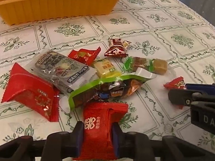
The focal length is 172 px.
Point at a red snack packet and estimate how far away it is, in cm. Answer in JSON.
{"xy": [101, 131], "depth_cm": 13.7}
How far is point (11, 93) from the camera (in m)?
0.151
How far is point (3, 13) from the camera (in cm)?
25.5
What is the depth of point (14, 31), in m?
0.280
